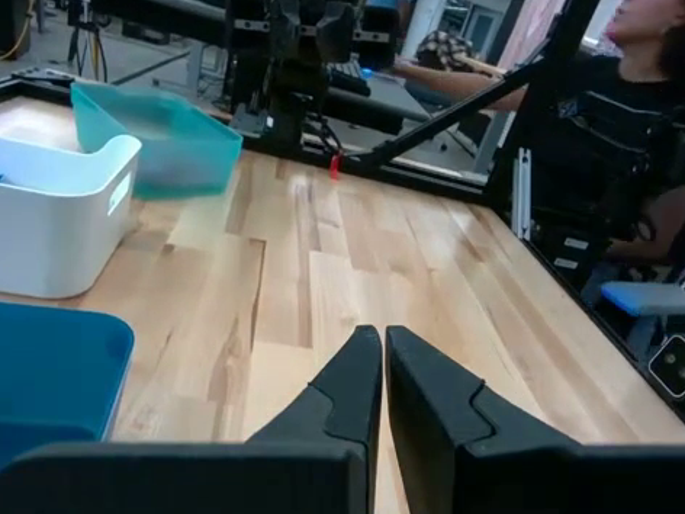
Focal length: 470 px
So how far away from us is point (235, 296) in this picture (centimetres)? roughly 37.3 centimetres
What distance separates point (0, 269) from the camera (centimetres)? roughly 29.2 centimetres
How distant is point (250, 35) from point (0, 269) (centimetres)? roughly 35.8 centimetres
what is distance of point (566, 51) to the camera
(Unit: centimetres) roughly 67.7 centimetres
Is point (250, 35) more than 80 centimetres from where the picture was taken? nope
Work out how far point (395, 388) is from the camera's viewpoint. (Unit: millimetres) roughly 89 millimetres
